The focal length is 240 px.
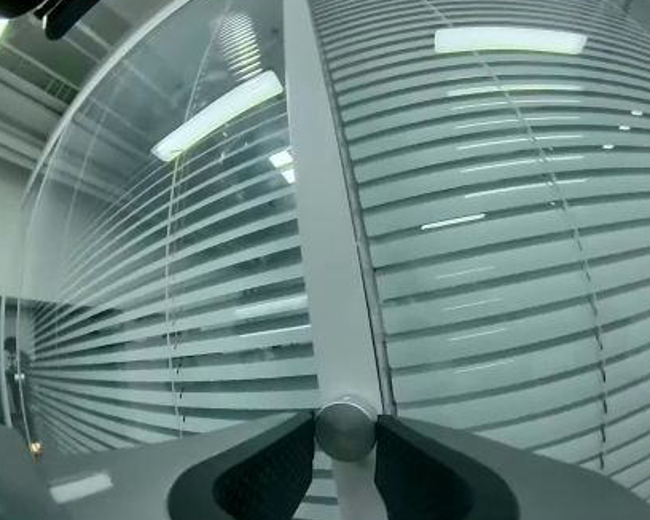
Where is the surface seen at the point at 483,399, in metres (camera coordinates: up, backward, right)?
(-0.081, -0.109, 0.094)

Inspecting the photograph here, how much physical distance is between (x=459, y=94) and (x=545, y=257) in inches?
5.91

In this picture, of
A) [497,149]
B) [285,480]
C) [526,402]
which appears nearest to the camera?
[285,480]

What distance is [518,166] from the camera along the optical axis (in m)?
0.139

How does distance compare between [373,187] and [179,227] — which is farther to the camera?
[179,227]

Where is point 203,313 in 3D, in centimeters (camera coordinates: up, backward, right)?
(-4.3, -19.6, -10.7)

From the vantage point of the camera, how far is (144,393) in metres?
0.202

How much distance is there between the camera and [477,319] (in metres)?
0.124

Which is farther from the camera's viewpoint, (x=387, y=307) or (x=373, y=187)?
(x=373, y=187)

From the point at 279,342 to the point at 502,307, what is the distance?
15.1cm

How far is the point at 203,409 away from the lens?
17.4 cm

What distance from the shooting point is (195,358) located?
18.9cm

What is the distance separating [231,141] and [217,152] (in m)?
0.019

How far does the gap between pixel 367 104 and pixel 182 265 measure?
22.3 centimetres

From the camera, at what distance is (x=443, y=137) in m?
0.164

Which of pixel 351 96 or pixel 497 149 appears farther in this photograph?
pixel 351 96

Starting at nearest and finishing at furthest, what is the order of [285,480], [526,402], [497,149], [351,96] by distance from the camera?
[285,480] → [526,402] → [497,149] → [351,96]

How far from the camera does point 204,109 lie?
0.932 feet

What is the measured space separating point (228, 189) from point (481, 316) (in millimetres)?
232

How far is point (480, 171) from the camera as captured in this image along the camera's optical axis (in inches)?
5.81

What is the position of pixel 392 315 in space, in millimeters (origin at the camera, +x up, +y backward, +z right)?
(-34, -142, 42)

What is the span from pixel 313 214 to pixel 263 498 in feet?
0.453

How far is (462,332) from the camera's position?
0.410 feet
